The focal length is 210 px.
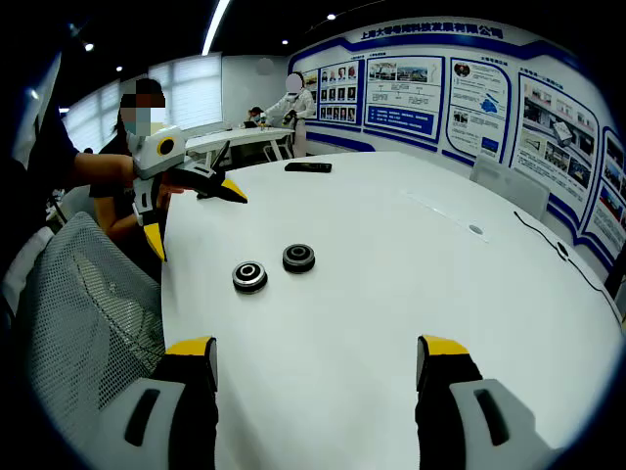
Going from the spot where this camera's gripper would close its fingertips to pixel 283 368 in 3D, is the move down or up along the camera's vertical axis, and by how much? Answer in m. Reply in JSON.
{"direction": "down", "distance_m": 0.053}

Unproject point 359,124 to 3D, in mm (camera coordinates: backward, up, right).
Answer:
(-2461, 1605, 576)

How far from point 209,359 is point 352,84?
315.5cm

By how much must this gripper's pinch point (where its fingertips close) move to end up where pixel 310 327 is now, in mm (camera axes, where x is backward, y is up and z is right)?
(-77, -26, -11)

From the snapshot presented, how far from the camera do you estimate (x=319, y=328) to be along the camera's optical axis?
0.660 ft

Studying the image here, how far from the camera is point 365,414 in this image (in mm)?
126

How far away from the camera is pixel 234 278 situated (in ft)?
0.757

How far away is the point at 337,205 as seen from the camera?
44.3 centimetres

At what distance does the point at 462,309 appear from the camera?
0.212m

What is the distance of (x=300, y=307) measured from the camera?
0.223m

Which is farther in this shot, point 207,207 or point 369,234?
point 207,207

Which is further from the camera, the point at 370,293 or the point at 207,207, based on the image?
the point at 207,207

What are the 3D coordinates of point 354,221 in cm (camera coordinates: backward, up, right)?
(-38.5, 3.9, 7.1)

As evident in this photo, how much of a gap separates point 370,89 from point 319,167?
2333mm

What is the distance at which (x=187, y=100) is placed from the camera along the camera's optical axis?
8.550 feet

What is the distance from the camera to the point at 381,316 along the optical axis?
214 millimetres

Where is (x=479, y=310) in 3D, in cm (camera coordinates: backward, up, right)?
(-20.6, -9.3, 22.1)

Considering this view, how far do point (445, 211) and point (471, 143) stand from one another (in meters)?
1.765

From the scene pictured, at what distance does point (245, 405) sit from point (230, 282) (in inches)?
6.17

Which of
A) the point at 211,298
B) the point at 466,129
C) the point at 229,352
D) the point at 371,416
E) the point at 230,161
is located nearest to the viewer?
the point at 371,416

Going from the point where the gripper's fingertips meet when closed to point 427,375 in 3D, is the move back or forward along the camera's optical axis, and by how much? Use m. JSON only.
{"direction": "back", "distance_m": 0.065}

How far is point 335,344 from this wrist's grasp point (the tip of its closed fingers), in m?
0.073

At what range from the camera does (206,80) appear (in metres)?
2.594

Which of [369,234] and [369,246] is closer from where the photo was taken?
[369,246]

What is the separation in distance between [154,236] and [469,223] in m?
0.605

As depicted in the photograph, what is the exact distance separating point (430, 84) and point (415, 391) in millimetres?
2472

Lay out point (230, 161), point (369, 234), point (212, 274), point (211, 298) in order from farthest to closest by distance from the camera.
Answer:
point (230, 161) > point (369, 234) > point (212, 274) > point (211, 298)
